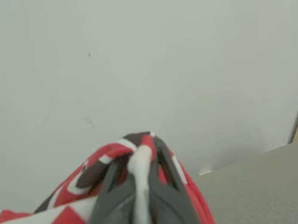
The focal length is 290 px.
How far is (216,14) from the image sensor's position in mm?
928

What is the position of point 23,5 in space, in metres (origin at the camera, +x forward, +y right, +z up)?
(0.541, -0.237, 0.201)

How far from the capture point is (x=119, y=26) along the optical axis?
70.1 cm

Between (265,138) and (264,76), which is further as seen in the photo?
(265,138)

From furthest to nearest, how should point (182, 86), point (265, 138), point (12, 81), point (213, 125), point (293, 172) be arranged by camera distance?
1. point (265, 138)
2. point (213, 125)
3. point (182, 86)
4. point (293, 172)
5. point (12, 81)

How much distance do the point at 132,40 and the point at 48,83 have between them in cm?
24.5

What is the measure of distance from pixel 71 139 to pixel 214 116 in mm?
592

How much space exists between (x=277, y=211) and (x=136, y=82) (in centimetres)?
45.7

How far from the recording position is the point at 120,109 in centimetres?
77.7

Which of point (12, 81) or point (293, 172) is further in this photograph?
point (293, 172)

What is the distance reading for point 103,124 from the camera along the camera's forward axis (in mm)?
751

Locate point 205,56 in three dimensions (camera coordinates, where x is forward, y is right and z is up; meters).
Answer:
(0.956, 0.185, 0.180)

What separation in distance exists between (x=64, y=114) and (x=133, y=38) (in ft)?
0.843

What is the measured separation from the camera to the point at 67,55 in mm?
628

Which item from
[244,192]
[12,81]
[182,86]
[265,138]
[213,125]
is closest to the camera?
[12,81]

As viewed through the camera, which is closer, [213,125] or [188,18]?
[188,18]

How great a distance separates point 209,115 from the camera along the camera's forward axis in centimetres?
106.3

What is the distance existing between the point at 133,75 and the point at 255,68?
0.626 m

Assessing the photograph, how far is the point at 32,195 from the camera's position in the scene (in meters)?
0.664

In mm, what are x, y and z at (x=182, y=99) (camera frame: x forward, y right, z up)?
(941, 109, 39)

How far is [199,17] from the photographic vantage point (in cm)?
88.3

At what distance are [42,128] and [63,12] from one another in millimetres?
253

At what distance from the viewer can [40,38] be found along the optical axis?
0.579 meters
